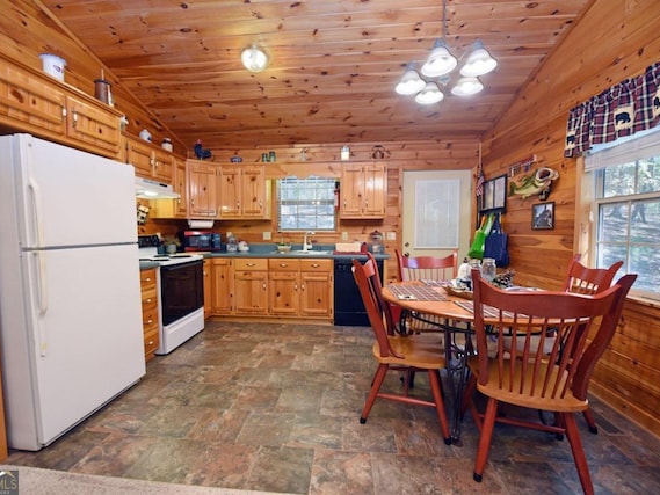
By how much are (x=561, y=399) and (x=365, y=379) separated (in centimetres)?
130

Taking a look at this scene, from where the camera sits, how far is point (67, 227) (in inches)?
62.5

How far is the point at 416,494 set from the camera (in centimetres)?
134

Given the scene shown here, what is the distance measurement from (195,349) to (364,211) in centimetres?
258

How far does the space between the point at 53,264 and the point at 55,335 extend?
1.25ft

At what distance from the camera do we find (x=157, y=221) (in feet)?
12.1

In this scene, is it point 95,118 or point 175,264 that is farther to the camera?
point 175,264

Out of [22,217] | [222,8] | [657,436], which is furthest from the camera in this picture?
[222,8]

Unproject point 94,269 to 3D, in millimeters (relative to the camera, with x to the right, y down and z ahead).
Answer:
(-1453, 136, 1758)

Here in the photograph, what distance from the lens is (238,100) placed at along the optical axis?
3421 mm

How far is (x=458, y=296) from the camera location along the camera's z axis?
1.89m

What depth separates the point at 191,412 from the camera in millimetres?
1882

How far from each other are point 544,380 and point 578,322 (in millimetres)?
339

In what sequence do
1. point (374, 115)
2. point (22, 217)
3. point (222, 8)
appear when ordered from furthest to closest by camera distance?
1. point (374, 115)
2. point (222, 8)
3. point (22, 217)

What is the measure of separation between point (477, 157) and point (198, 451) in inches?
173

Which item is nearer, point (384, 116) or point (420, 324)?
point (420, 324)

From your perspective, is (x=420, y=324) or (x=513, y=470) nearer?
(x=513, y=470)

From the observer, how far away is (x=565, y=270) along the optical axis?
8.37ft

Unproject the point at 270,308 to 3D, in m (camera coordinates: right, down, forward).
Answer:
(-0.75, 0.77, 3.69)

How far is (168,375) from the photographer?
2.35m

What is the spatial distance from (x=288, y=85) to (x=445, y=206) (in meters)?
2.61

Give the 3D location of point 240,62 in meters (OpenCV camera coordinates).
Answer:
(-0.90, -1.84, 2.92)

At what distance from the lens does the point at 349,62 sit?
2.94m
